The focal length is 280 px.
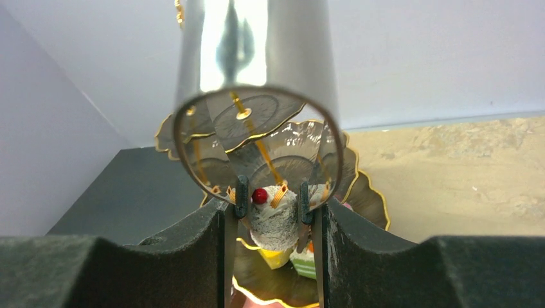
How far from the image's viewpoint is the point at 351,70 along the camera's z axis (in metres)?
0.50

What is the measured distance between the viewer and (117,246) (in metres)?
0.04

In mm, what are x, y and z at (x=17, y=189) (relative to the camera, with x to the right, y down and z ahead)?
(-578, 69, 612)

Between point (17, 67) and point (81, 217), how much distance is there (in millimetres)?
367

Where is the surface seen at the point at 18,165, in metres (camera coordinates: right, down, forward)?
(-0.579, 0.016, 0.615)

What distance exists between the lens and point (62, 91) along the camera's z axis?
2.293 feet

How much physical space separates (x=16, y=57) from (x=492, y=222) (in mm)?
949

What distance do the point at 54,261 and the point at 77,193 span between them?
33.47 inches

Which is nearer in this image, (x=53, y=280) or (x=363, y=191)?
(x=53, y=280)

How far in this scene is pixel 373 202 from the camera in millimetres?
391

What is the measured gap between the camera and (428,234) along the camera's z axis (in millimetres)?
365

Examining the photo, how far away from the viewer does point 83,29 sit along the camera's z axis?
59.2 centimetres

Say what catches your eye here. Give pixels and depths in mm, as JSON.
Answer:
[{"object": "dark scalloped three-tier stand", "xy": [369, 205], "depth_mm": 394}]

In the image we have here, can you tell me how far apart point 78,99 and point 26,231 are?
34.1cm

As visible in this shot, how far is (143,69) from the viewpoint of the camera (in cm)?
63.2

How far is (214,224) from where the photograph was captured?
3.59 inches

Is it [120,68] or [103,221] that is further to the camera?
[120,68]

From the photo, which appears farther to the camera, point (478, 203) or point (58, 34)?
point (58, 34)
